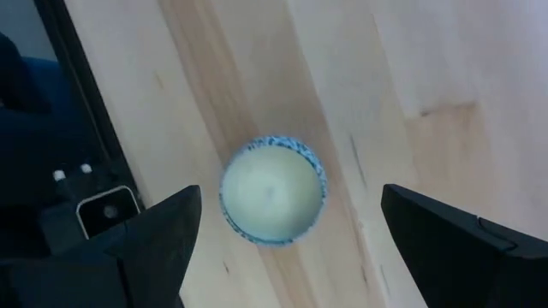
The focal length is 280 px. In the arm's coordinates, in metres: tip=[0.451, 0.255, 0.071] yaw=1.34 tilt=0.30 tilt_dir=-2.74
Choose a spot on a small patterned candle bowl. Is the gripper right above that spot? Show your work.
Small patterned candle bowl: pixel (273, 190)
Going straight down, the gripper lands at: (307, 178)
Error right in the picture ≈ -0.018 m
Error up in the picture ≈ -0.007 m
Picture right, in the arm's axes = (cos(yaw), sin(yaw)) = (cos(1.34), sin(1.34)) = (0.229, 0.973)
Picture up, in the arm's axes = (-sin(yaw), cos(yaw)) = (-0.973, 0.229)
Move = error right × picture right + error up × picture up = -0.018 × (0.229, 0.973) + (-0.007) × (-0.973, 0.229) = (0.003, -0.019) m
New position = tip + move = (0.451, 0.255) + (0.003, -0.019) = (0.454, 0.236) m
Length of the move = √(0.003² + (-0.019)²) = 0.019 m
Lined up (within 0.02 m)? 0.019 < 0.02, so yes
